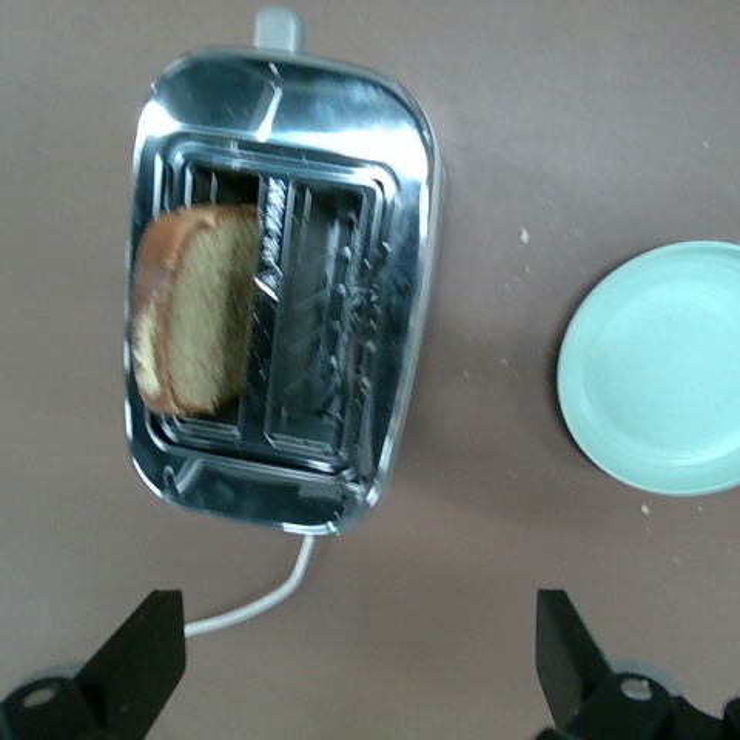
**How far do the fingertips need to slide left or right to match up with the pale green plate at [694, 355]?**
9.5 inches to the right

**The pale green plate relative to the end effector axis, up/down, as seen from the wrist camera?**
2.0 inches up

